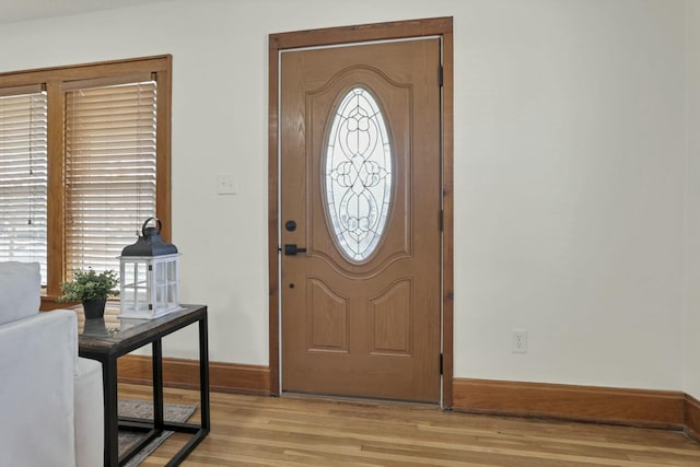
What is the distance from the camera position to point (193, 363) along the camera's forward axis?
2695 mm

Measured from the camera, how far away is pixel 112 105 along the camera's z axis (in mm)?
2852

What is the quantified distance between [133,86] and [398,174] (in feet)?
6.28

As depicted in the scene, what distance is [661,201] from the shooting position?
2186mm

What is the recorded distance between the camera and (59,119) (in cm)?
293

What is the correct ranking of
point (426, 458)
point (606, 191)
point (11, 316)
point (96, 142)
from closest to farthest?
point (11, 316)
point (426, 458)
point (606, 191)
point (96, 142)

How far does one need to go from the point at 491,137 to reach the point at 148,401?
257 centimetres

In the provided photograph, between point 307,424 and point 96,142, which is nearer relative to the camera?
point 307,424

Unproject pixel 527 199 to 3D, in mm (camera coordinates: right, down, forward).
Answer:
(993, -189, 2307)

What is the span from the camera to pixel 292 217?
2.58 metres

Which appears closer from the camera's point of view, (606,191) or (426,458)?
(426,458)

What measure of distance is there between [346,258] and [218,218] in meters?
0.88

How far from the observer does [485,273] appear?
2.36m

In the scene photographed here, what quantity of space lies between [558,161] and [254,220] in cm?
182

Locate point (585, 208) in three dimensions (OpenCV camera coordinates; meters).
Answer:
(1.29, -0.14, 2.26)

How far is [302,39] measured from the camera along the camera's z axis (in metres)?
2.53

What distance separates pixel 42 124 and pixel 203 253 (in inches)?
63.7

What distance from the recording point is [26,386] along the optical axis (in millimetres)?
1193

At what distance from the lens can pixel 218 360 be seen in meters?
2.68

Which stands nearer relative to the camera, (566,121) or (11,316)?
(11,316)

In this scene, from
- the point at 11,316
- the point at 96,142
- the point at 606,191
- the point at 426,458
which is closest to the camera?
the point at 11,316

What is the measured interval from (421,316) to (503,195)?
84 cm

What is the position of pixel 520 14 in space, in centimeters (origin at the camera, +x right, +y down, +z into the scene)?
(95, -122, 230)
